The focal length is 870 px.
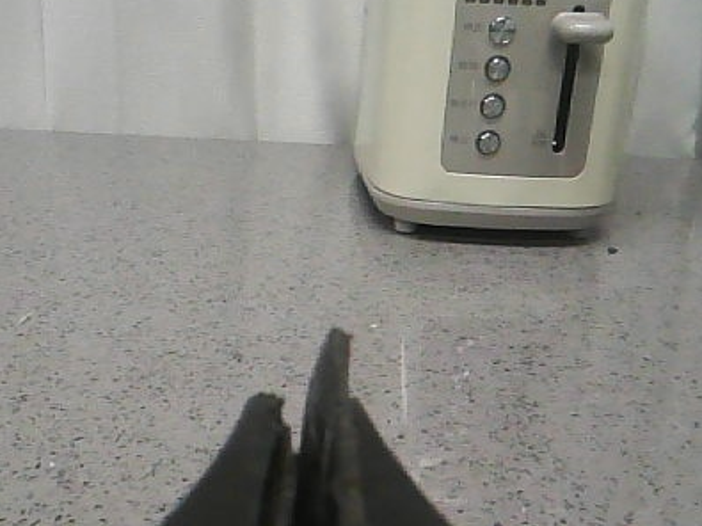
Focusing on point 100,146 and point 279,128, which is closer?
point 100,146

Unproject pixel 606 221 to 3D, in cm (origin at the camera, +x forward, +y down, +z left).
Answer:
(57.2, -2.7, -16.5)

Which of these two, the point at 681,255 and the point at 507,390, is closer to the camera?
the point at 507,390

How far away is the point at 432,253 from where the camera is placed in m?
0.493

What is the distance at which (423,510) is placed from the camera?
0.091 metres

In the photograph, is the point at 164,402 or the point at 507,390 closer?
the point at 164,402

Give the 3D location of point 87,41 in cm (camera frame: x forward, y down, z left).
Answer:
(70.9, -18.2, 21.6)

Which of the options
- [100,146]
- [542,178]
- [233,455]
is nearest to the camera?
[233,455]

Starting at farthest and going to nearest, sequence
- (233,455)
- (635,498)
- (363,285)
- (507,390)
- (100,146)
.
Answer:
(100,146), (363,285), (507,390), (635,498), (233,455)

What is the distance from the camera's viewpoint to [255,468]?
99mm

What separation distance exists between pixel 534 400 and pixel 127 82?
0.505m

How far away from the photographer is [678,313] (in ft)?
1.410

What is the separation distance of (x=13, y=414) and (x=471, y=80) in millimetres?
294

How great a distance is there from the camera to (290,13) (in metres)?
0.714

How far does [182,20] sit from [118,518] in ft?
1.750

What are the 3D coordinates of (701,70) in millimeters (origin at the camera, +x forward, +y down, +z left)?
(746, -161, -292)

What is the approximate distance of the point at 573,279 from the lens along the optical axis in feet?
1.530

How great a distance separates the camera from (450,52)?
1.549 feet

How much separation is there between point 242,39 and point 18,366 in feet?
1.451

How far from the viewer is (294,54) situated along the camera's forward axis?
0.725 metres

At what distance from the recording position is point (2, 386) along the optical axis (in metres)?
0.324

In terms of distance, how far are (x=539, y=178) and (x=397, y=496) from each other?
16.54 inches
